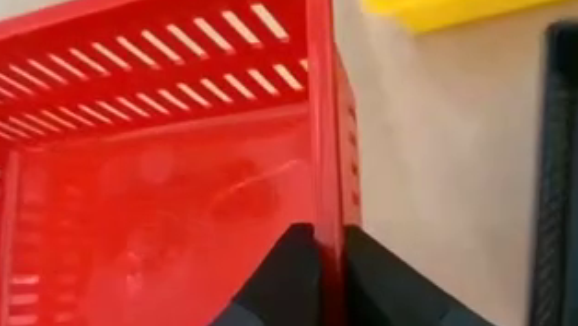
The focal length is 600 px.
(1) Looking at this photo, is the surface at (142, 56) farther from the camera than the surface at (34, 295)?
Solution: no
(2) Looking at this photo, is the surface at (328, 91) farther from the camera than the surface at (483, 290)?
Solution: no
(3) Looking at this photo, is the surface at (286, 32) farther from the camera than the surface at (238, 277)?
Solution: no
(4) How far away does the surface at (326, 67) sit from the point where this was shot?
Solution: That's 104 mm.
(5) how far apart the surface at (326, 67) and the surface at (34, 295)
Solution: Around 138 mm.
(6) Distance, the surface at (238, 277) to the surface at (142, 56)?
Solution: Straight line: 65 mm.
